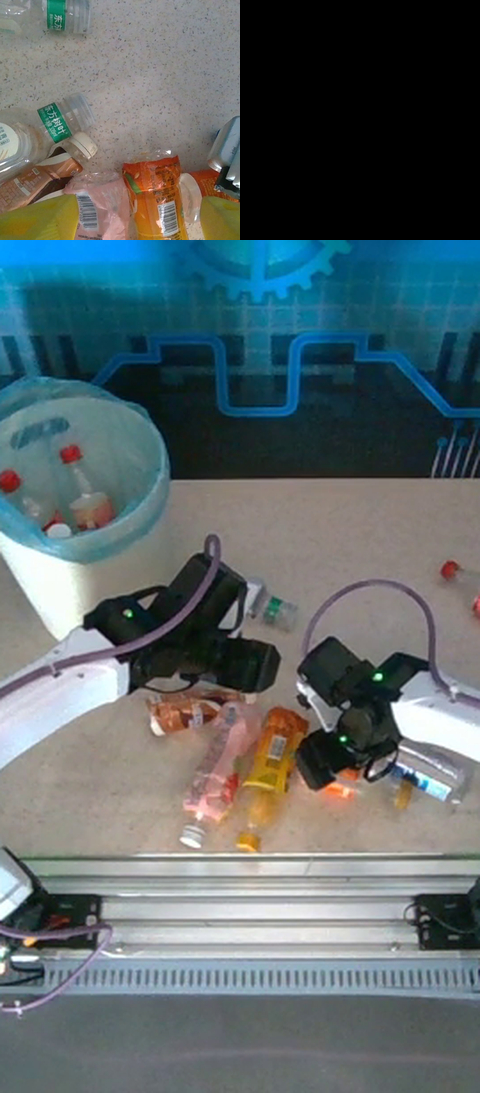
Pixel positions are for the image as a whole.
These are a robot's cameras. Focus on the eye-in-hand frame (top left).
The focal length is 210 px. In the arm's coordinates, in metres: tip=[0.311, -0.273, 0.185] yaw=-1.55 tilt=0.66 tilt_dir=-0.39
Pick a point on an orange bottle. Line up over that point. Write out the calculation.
Orange bottle: pixel (160, 211)
Going straight down, the gripper lands at: (105, 180)
Gap right in the image ~ 0.055 m
Gap up in the image ~ -0.031 m
Image right, in the arm's axes = (cos(yaw), sin(yaw)) = (cos(-1.55), sin(-1.55)) = (0.021, -1.000)
Image up, in the arm's axes = (-sin(yaw), cos(yaw)) = (1.000, 0.021)
Move = gap right * image right + gap up * image up = 0.055 * (0.021, -1.000) + (-0.031) * (1.000, 0.021) = (-0.030, -0.056) m
New position = tip + move = (0.311, -0.273) + (-0.030, -0.056) = (0.281, -0.329) m
Distance to move = sqrt((-0.030)**2 + (-0.056)**2) = 0.064 m
Lined up to begin with (within 0.02 m)? 0.064 >= 0.02, so no
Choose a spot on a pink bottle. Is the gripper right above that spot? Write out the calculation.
Pink bottle: pixel (100, 221)
Going straight down, the gripper lands at: (105, 180)
Gap right in the image ~ -0.004 m
Gap up in the image ~ -0.036 m
Image right, in the arm's axes = (cos(yaw), sin(yaw)) = (cos(-1.55), sin(-1.55)) = (0.021, -1.000)
Image up, in the arm's axes = (-sin(yaw), cos(yaw)) = (1.000, 0.021)
Move = gap right * image right + gap up * image up = -0.004 * (0.021, -1.000) + (-0.036) * (1.000, 0.021) = (-0.036, 0.003) m
New position = tip + move = (0.311, -0.273) + (-0.036, 0.003) = (0.275, -0.270) m
Distance to move = sqrt((-0.036)**2 + 0.003**2) = 0.036 m
Lined up (within 0.02 m)? 0.036 >= 0.02, so no
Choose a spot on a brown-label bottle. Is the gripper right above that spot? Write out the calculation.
Brown-label bottle: pixel (22, 183)
Going straight down, the gripper lands at: (105, 180)
Gap right in the image ~ -0.074 m
Gap up in the image ~ -0.002 m
Image right, in the arm's axes = (cos(yaw), sin(yaw)) = (cos(-1.55), sin(-1.55)) = (0.021, -1.000)
Image up, in the arm's axes = (-sin(yaw), cos(yaw)) = (1.000, 0.021)
Move = gap right * image right + gap up * image up = -0.074 * (0.021, -1.000) + (-0.002) * (1.000, 0.021) = (-0.004, 0.074) m
New position = tip + move = (0.311, -0.273) + (-0.004, 0.074) = (0.307, -0.199) m
Distance to move = sqrt((-0.004)**2 + 0.074**2) = 0.074 m
Lined up (within 0.02 m)? 0.074 >= 0.02, so no
